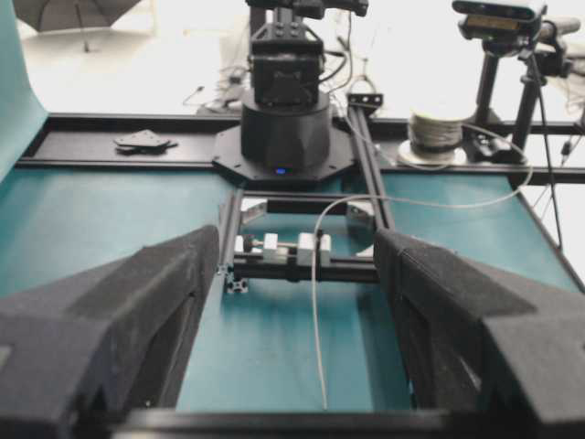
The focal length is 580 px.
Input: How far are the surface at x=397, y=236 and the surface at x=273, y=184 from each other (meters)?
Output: 0.634
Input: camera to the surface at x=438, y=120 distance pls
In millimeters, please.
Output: 821
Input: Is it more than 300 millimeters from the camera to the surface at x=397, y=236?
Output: No.
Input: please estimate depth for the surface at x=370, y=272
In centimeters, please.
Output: 57.1
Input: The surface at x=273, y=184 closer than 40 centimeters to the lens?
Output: No.
